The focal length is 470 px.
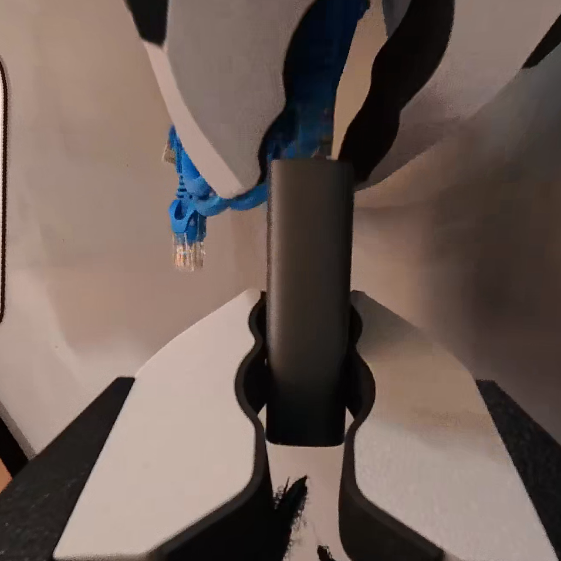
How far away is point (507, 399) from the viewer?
86 millimetres

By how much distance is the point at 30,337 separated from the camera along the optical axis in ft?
1.299

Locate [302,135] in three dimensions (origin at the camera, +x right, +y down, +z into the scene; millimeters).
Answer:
(5, -30, 105)

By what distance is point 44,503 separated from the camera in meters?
0.067

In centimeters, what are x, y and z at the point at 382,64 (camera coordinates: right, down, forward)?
(2.3, -4.6, 11.0)

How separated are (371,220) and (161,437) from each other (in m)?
0.129

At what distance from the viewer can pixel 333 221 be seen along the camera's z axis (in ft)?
0.310

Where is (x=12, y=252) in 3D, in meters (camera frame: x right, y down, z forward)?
(-0.220, -0.018, 0.402)

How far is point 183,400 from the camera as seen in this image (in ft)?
0.286

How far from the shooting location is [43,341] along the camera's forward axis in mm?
380

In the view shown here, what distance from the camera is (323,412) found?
9.7cm

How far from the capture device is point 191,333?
0.352 ft

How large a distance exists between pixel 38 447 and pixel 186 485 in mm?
410

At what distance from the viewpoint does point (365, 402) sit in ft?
0.295
